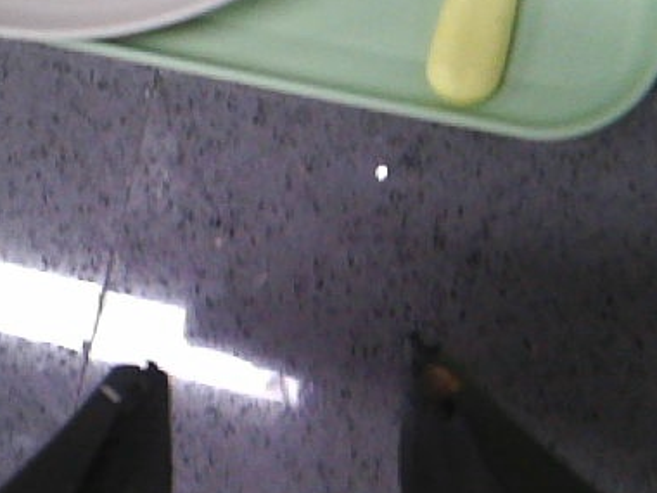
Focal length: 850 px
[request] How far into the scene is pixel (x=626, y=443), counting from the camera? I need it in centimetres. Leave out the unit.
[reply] 26.2
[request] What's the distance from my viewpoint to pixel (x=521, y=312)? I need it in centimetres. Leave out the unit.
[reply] 26.1
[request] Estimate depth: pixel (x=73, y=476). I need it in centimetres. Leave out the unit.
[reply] 8.4
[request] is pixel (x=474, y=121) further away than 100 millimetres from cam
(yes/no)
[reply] yes
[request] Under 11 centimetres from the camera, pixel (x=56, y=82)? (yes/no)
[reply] no
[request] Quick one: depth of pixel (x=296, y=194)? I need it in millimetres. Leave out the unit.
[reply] 261
